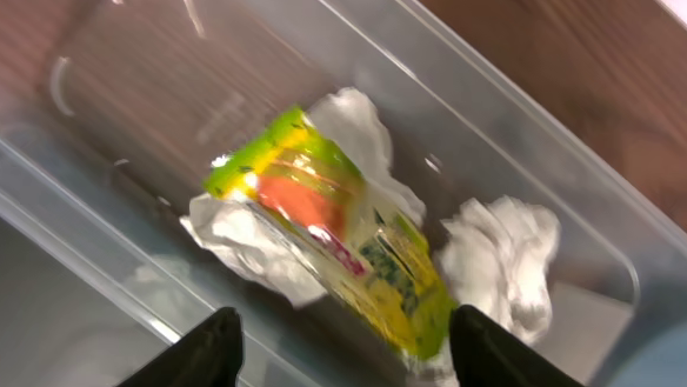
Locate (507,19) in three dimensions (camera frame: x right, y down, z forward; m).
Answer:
(0.104, -0.110, 0.240)

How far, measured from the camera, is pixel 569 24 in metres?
0.244

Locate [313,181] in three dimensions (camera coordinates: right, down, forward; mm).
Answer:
(-14, -5, 178)

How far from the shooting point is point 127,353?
20.4 cm

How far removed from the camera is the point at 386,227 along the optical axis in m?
0.184

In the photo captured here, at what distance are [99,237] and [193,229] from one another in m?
0.068

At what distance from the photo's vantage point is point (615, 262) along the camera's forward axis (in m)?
0.239

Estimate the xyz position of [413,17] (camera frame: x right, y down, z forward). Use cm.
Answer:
(4.3, -10.8, 23.2)

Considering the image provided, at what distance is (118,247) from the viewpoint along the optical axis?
0.206 metres

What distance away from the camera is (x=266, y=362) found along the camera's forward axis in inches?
8.33

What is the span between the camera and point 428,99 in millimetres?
230

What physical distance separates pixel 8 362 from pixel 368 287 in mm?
194

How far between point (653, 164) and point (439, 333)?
0.633 feet

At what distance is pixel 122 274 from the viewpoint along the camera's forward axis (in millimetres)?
206

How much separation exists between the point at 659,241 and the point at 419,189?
0.162 metres

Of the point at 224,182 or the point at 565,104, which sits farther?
the point at 565,104

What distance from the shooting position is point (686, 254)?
244mm

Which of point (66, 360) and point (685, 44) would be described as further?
point (685, 44)

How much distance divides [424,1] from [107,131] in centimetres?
20.0

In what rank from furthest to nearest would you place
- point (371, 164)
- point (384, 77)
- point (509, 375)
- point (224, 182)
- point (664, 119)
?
point (664, 119)
point (384, 77)
point (371, 164)
point (224, 182)
point (509, 375)

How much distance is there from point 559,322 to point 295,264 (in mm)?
168

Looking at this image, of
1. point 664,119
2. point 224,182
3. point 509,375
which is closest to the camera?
point 509,375
